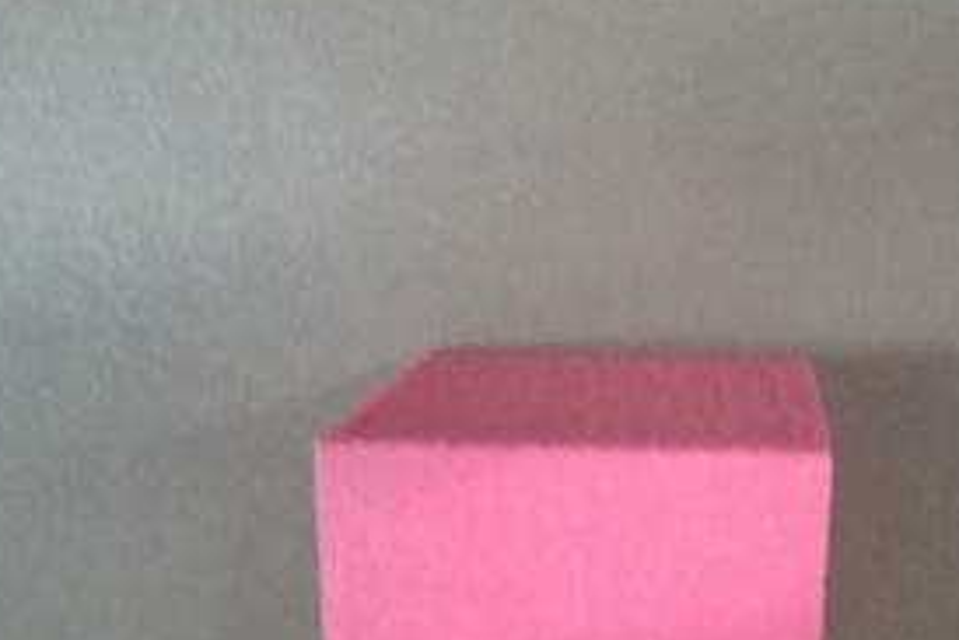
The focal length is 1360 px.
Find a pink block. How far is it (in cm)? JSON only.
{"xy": [572, 543], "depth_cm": 15.4}
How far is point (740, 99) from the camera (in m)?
0.199
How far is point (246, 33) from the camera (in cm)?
20.0
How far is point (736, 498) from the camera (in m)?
0.152
